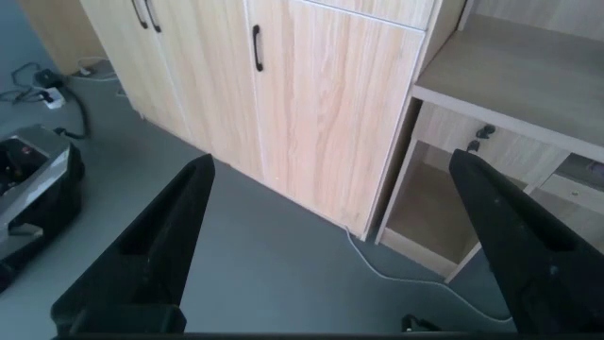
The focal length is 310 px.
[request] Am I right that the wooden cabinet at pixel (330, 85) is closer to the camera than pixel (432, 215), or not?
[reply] yes
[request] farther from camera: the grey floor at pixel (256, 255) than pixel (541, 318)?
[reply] yes
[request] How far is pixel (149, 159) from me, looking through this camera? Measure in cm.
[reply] 124.3 centimeters
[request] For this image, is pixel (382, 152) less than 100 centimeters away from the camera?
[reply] yes
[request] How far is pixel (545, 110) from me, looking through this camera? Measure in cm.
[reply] 56.6 centimeters
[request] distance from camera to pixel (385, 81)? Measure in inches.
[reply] 25.0 inches
